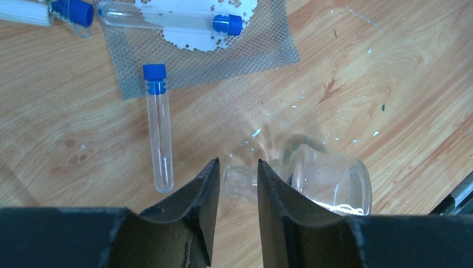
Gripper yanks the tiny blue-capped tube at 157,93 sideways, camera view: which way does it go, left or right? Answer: right
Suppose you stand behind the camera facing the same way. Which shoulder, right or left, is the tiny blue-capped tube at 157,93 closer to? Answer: left
